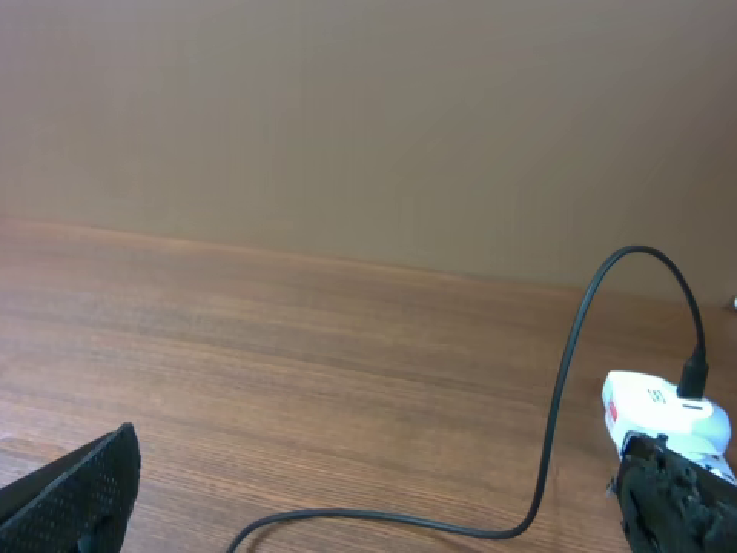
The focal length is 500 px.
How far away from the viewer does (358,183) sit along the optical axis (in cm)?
60.9

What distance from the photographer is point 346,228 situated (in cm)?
63.7

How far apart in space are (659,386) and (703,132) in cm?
32.4

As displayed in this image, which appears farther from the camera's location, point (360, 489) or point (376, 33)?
point (376, 33)

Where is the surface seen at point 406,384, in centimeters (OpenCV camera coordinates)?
(3.2, 9.1, 41.7)

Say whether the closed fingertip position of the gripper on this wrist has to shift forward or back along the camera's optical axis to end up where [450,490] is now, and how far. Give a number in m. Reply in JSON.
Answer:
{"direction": "forward", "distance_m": 0.224}

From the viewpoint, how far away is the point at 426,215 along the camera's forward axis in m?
0.608

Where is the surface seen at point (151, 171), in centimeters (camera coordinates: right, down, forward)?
(-28.5, -13.8, 65.9)

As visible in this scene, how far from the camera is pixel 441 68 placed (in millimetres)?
535

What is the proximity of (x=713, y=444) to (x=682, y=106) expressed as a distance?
1.192 ft

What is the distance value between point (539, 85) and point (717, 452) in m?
0.384

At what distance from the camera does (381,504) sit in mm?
307

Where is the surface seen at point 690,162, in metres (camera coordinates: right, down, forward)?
(0.347, -0.123, 0.523)

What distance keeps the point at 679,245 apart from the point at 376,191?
0.358 metres

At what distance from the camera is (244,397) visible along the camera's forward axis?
1.294 ft

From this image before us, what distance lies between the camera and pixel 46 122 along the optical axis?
2.164 feet

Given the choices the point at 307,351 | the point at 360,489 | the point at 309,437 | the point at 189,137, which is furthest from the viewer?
the point at 189,137

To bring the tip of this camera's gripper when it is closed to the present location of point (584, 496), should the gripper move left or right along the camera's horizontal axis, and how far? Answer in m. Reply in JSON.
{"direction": "right", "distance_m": 0.138}

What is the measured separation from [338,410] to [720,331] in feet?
1.407

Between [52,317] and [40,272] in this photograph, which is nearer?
[52,317]

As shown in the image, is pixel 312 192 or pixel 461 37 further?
pixel 312 192

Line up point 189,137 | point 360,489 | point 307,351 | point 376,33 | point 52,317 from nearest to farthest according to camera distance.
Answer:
point 360,489 < point 307,351 < point 52,317 < point 376,33 < point 189,137

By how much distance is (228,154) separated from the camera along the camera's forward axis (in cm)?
62.7

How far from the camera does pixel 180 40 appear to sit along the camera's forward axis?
1.900ft

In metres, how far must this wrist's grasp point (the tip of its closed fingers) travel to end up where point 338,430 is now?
0.282

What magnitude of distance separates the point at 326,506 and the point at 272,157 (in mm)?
433

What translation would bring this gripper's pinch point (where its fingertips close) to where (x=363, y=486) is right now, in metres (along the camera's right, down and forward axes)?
(-0.005, 0.100, 0.226)
